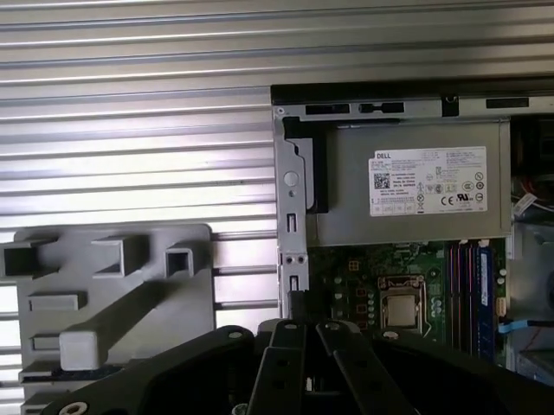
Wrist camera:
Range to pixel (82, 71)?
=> Approximately 36.9 centimetres.
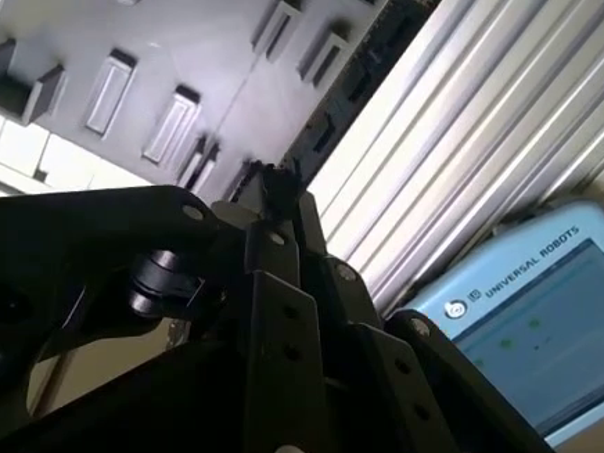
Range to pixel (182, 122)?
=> Approximately 36.3 centimetres.
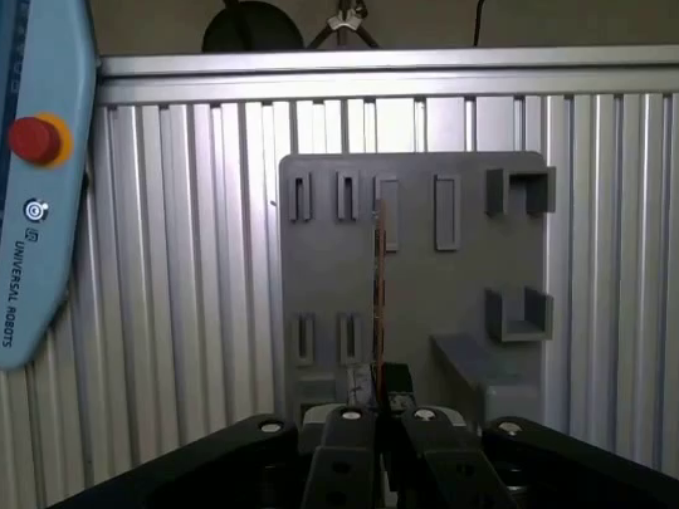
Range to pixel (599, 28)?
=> Approximately 121.8 centimetres.
